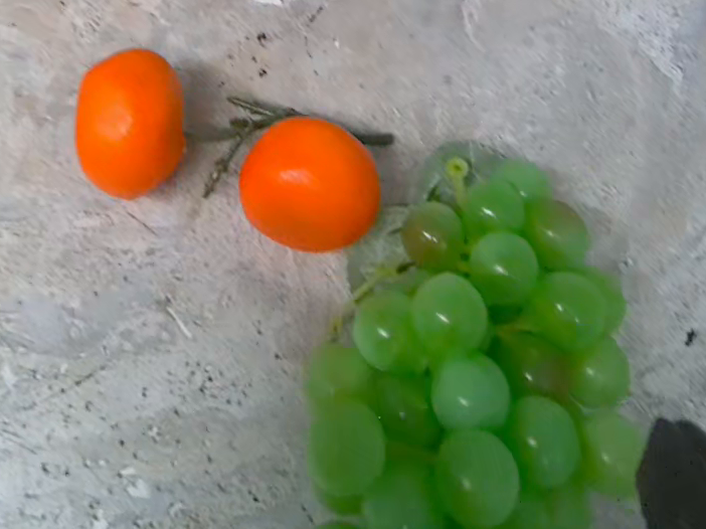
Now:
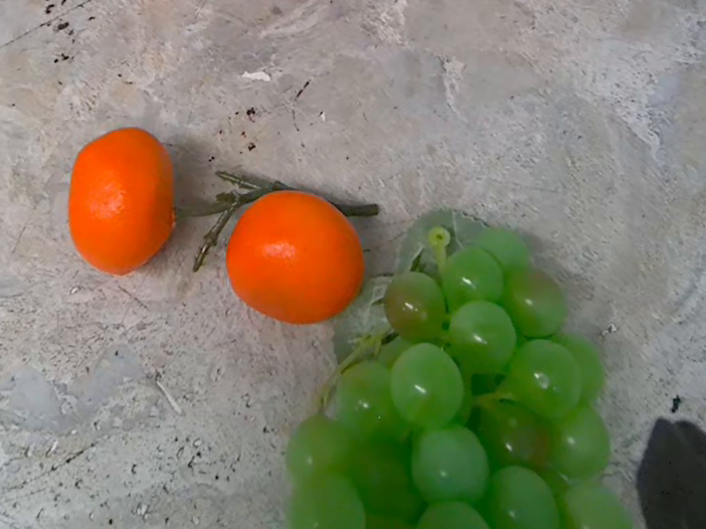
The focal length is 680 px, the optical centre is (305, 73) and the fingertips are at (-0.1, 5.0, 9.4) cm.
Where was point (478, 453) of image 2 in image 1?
[499, 382]
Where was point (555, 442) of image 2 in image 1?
[575, 372]
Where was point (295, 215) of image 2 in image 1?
[311, 142]
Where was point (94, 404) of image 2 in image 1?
[102, 328]
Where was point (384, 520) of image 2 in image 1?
[404, 447]
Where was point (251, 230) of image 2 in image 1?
[266, 157]
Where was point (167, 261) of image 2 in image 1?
[176, 188]
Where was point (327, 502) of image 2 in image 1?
[345, 428]
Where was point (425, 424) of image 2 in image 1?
[446, 354]
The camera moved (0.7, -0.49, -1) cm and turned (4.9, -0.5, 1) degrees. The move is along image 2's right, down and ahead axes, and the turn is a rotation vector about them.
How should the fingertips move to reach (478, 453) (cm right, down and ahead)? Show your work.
Same point in image 1: (499, 382)
Lens distortion: small
Corrected for the turn = (499, 382) rotated by (-4.9, 0.5, -1) degrees = (520, 452)
Shift in x = 520 − 478 = 42 px
Pixels from centre = 520 − 305 = 215 px
Depth = (focal length × move right − pixels from centre × move ahead) ÷ shift = (680 × 0.7 − 215 × (-1)) ÷ 42 = (476 − (-215)) ÷ 42 = 691 ÷ 42 = 16.5 cm
Right of the camera ≈ 4.2 cm
Down from the camera ≈ 8.6 cm
Offset = (right, down, depth) − fingertips = (4.2, 8.6, 16.5) − (-0.1, 5.0, 9.4) = (4.3, 3.6, 7.1) cm
Between the fingers? no
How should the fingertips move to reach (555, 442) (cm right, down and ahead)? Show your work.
Same point in image 1: (575, 372)
Lens distortion: small
Corrected for the turn = (575, 372) rotated by (-4.9, 0.5, -1) degrees = (600, 440)
Shift in x = 600 − 555 = 45 px
Pixels from centre = 600 − 305 = 295 px
Depth = (focal length × move right − pixels from centre × move ahead) ÷ shift = (680 × 0.7 − 295 × (-1)) ÷ 45 = (476 − (-295)) ÷ 45 = 771 ÷ 45 = 17.1 cm
Right of the camera ≈ 6.3 cm
Down from the camera ≈ 8.7 cm
Offset = (right, down, depth) − fingertips = (6.3, 8.7, 17.1) − (-0.1, 5.0, 9.4) = (6.4, 3.7, 7.7) cm
Between the fingers? no
